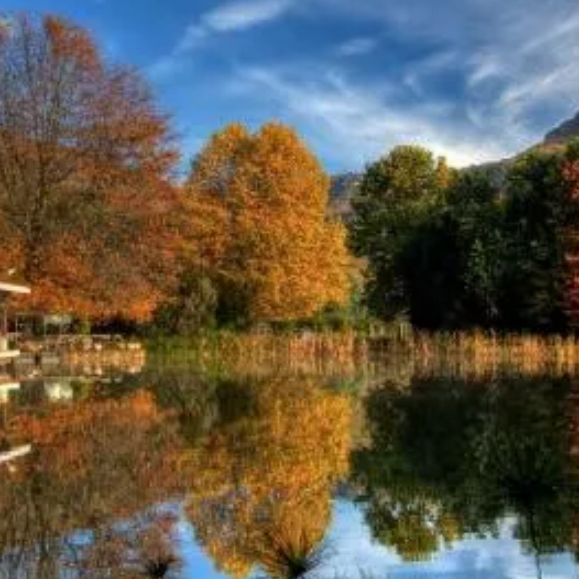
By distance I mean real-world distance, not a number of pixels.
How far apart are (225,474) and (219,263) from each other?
1419 inches

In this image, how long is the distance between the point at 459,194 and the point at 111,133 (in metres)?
17.2

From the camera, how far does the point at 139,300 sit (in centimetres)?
3864

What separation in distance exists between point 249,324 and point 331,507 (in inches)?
1529

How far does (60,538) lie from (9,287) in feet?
87.2

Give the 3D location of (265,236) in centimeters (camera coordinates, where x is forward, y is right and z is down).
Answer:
(4679, -98, -213)

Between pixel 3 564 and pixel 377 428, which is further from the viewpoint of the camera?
pixel 377 428

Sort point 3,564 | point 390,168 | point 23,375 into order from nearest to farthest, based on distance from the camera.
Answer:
point 3,564
point 23,375
point 390,168

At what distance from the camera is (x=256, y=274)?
46667 millimetres

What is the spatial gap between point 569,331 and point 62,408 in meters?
24.9

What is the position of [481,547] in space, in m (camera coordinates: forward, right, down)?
(7.63, 1.25, 1.68)

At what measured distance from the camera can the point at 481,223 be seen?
45.4 metres

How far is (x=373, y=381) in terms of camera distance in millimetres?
27096

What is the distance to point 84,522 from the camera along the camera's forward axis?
8249 millimetres

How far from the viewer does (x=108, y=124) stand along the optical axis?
38.6m

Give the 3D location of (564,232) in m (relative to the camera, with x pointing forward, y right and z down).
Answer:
(39.69, 9.34, -1.95)

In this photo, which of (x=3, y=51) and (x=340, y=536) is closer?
(x=340, y=536)

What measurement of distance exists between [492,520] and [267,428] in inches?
273

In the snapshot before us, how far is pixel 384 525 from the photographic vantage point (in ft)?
27.7

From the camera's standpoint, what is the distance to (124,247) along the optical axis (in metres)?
38.1

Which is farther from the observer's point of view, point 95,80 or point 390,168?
point 390,168

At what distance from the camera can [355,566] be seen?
260 inches

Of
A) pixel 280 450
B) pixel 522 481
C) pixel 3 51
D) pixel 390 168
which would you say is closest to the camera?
pixel 522 481
